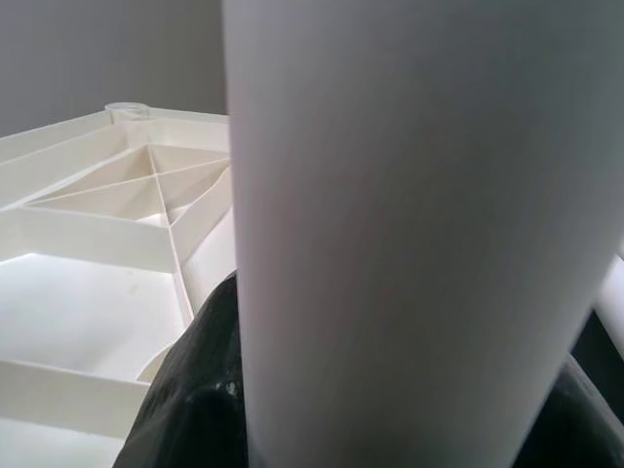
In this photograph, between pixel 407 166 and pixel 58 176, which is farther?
pixel 58 176

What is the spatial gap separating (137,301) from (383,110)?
189 mm

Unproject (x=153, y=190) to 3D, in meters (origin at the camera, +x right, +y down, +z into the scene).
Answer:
(-0.127, -0.030, 0.316)

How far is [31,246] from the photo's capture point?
238 millimetres

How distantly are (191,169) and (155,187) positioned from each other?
4.2 centimetres

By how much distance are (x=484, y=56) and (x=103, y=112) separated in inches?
20.93

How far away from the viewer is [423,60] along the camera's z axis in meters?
0.042

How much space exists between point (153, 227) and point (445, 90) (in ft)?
0.789

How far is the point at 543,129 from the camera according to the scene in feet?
0.142

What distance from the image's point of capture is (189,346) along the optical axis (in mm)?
63

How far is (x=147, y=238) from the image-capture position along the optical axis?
246mm

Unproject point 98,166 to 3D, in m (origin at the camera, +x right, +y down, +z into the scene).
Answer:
(-0.194, -0.057, 0.360)

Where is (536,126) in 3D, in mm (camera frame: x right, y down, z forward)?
(25, -11, 43)

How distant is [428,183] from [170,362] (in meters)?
0.049

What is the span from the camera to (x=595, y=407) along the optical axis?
60mm

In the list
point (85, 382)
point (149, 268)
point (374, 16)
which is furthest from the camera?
point (149, 268)

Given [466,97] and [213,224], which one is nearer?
[466,97]

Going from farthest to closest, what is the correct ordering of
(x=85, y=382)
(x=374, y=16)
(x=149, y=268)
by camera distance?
(x=149, y=268) > (x=85, y=382) > (x=374, y=16)

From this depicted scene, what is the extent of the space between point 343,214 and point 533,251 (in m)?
0.024

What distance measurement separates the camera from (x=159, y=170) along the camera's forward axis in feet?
1.215

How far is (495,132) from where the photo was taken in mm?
44

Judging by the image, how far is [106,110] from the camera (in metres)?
0.490

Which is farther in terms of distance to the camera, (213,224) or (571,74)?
(213,224)
